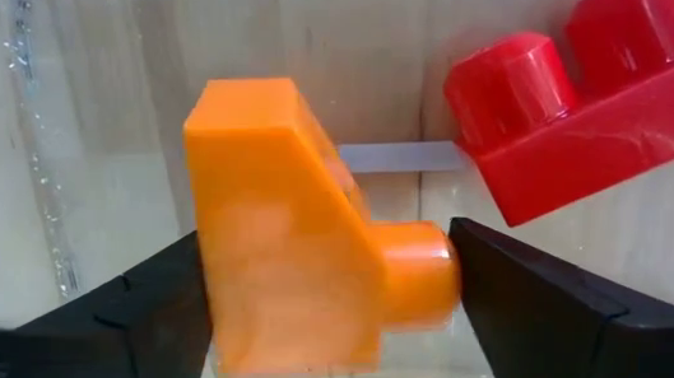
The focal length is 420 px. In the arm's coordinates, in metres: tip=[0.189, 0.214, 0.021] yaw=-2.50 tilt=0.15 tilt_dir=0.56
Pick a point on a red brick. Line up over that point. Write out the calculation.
Red brick: at (591, 85)
Going straight down, the gripper lands at: (350, 243)
Offset right in the picture ≈ 0.054 m
Offset up in the picture ≈ 0.041 m
Picture right, in the arm's axes = (cos(yaw), sin(yaw)) = (cos(-2.50), sin(-2.50)) = (-0.801, -0.598)
Picture up, in the arm's axes = (-sin(yaw), cos(yaw)) = (0.598, -0.801)
Move = offset right × picture right + offset up × picture up = 0.054 × (-0.801, -0.598) + 0.041 × (0.598, -0.801) = (-0.019, -0.065) m
New position = tip + move = (0.189, 0.214) + (-0.019, -0.065) = (0.170, 0.149) m
Length of the move = √((-0.019)² + (-0.065)²) = 0.068 m
Lined up before moving (within 0.02 m)? 0.068 ≥ 0.02, so no
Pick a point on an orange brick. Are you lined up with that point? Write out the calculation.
Orange brick: at (272, 225)
Going straight down, the gripper lands at: (350, 243)
Offset right in the picture ≈ -0.013 m
Offset up in the picture ≈ 0.019 m
Picture right, in the arm's axes = (cos(yaw), sin(yaw)) = (cos(-2.50), sin(-2.50)) = (-0.801, -0.598)
Picture up, in the arm's axes = (-sin(yaw), cos(yaw)) = (0.598, -0.801)
Move = offset right × picture right + offset up × picture up = -0.013 × (-0.801, -0.598) + 0.019 × (0.598, -0.801) = (0.022, -0.007) m
New position = tip + move = (0.189, 0.214) + (0.022, -0.007) = (0.211, 0.207) m
Length of the move = √(0.022² + (-0.007)²) = 0.023 m
Lined up (within 0.02 m)? 0.023 ≥ 0.02, so no
